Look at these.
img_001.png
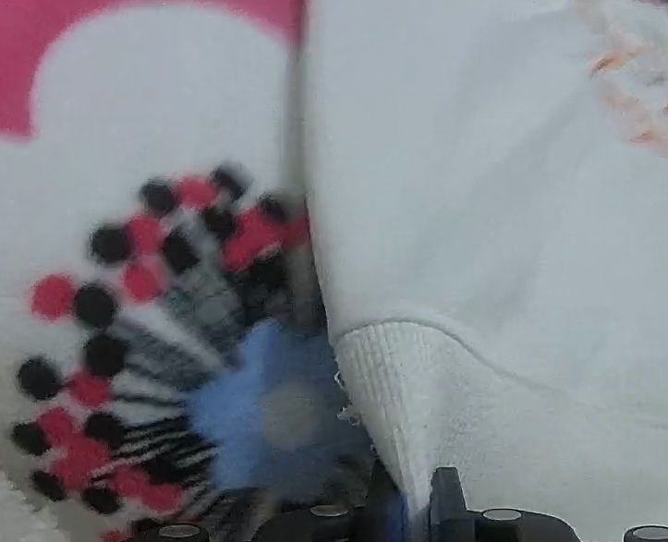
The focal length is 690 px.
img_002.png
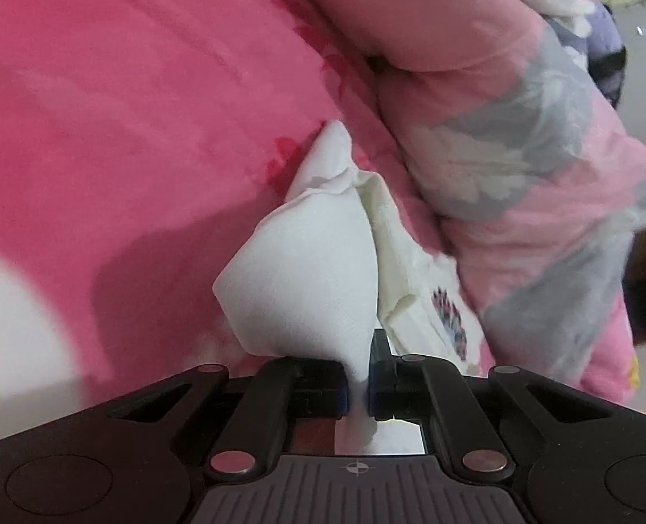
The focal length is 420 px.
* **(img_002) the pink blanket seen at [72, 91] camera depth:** 13.2 cm.
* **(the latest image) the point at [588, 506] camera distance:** 4.5 cm.
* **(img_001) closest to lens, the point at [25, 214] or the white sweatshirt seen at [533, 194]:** The point at [25, 214].
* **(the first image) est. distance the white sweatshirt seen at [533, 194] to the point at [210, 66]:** 12.9 cm.
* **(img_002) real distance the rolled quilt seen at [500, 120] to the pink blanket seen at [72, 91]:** 36.0 cm.
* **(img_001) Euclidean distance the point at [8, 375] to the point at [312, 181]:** 9.7 cm.
